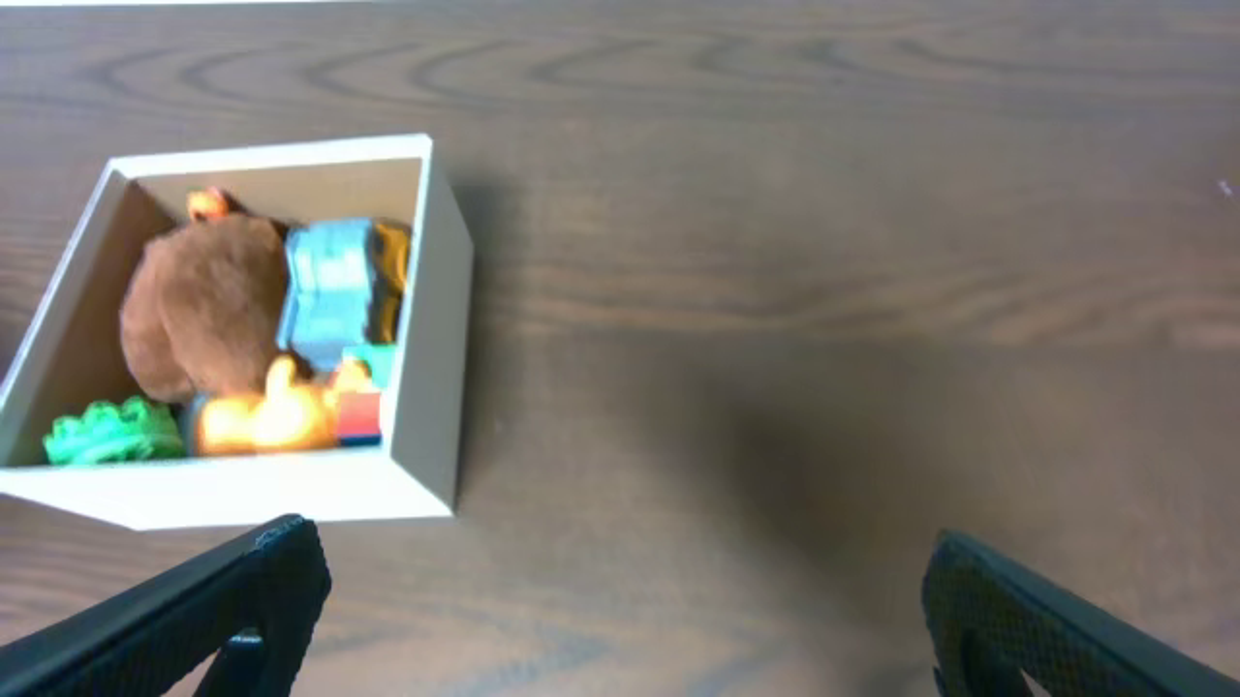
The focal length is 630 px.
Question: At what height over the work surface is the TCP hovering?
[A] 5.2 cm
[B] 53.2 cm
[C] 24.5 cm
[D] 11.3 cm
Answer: [C] 24.5 cm

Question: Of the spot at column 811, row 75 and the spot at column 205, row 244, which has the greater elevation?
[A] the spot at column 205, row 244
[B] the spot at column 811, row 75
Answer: [A] the spot at column 205, row 244

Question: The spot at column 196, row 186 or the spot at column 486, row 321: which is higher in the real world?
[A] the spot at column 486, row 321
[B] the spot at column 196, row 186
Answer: [B] the spot at column 196, row 186

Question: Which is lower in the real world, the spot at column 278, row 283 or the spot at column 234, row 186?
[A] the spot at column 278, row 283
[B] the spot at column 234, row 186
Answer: [A] the spot at column 278, row 283

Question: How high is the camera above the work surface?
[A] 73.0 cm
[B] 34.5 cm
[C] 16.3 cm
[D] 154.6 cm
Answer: [B] 34.5 cm

